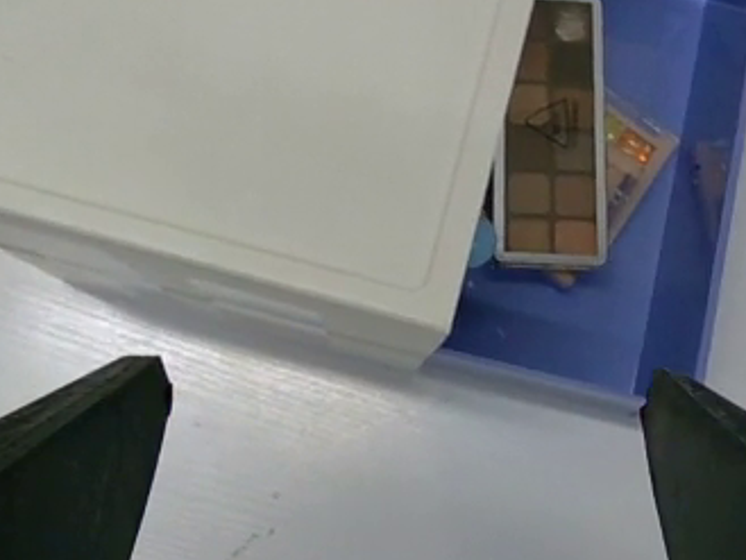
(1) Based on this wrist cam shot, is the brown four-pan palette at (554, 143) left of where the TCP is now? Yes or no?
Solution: No
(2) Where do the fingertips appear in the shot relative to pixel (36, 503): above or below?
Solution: Above.
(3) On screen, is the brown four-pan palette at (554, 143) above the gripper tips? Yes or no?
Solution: Yes.
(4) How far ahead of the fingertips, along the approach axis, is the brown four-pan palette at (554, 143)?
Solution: Approx. 22.6cm.
